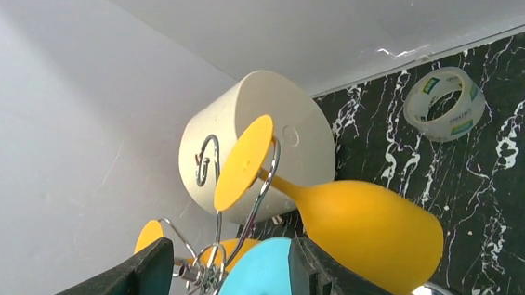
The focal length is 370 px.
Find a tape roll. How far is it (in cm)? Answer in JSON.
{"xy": [449, 79], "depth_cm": 51.9}
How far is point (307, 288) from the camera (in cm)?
10.9
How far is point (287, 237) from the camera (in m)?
0.730
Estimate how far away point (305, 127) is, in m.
0.640
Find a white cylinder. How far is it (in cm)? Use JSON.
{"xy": [263, 93], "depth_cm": 59.0}
